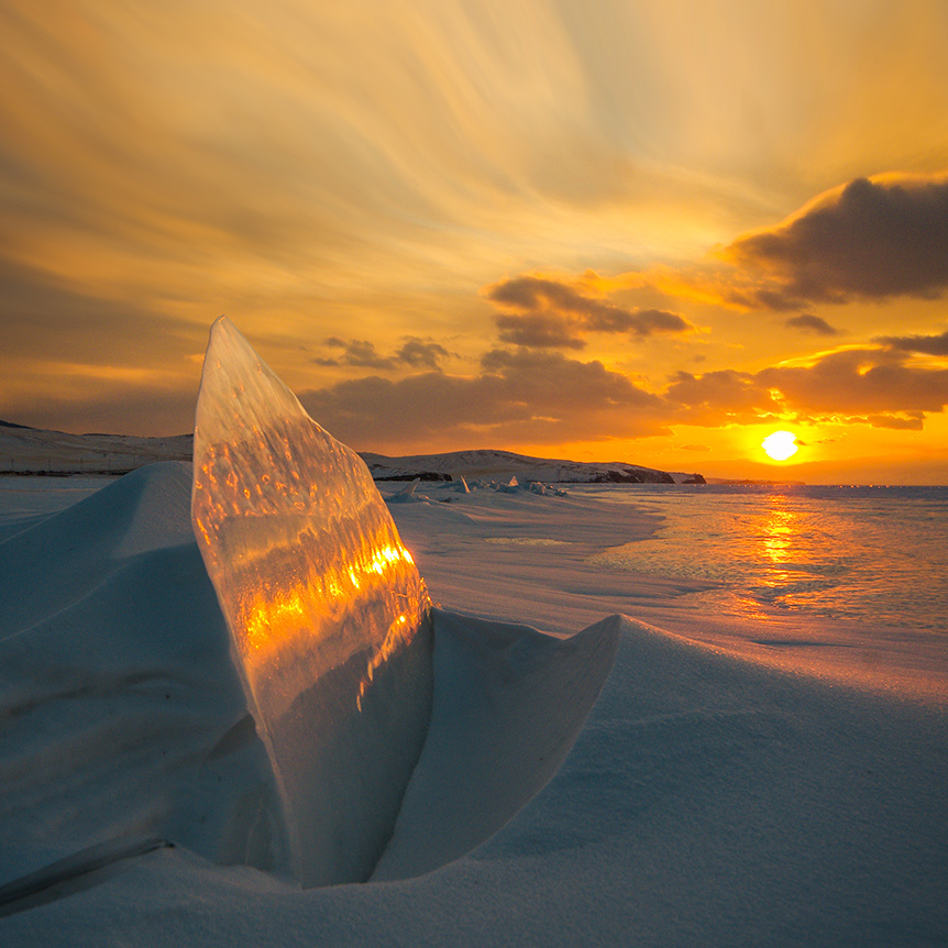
In camera coordinates, the ice shard @ [312, 610] has a depth of 0.90 m.
The photo places the spot at pixel [218, 696] at a depth of 0.89 m.
The real-world distance between the ice shard @ [312, 610] and the spot at pixel [218, 696] is approximately 0.15 m.
The distance between the lens and the spot at pixel [179, 659] is 0.89 m.
The distance between the lens and the spot at pixel [160, 582] is 0.91 m.
From the lens, the spot at pixel [141, 712] is about 0.88 m away.
